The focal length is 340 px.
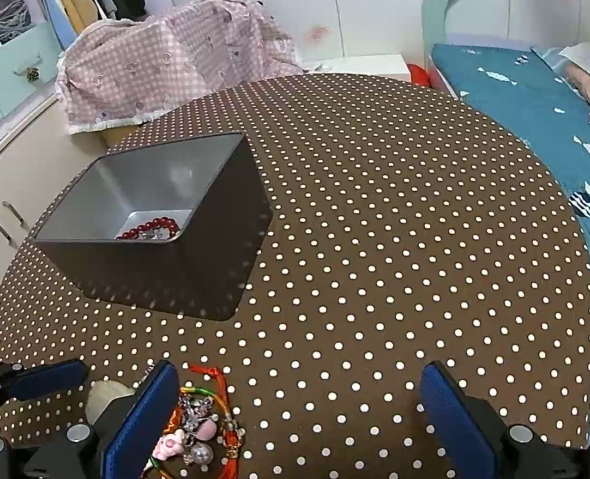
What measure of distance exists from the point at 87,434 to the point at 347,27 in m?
1.625

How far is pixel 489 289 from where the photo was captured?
164 mm

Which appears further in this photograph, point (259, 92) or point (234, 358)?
point (259, 92)

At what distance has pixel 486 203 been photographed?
0.679 ft

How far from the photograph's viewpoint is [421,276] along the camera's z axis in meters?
0.180

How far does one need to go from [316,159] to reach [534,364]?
0.222 meters

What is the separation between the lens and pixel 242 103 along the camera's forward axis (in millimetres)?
409

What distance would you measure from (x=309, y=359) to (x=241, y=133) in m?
0.137

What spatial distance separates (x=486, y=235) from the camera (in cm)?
18.9

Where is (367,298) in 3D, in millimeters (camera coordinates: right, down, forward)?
(39, 32, 179)

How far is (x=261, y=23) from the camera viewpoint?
109.4 centimetres

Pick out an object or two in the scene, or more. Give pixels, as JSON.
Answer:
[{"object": "red bead bracelet", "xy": [150, 233]}, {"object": "red cord bracelet", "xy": [202, 443]}]

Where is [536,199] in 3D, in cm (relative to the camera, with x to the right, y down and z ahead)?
(17.6, -3.5, 20.0)

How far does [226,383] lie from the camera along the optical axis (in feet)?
0.527

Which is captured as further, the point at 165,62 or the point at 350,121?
the point at 165,62

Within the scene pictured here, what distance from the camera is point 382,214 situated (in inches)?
8.65

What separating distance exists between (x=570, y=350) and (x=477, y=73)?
4.043ft

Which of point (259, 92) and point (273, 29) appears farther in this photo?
point (273, 29)
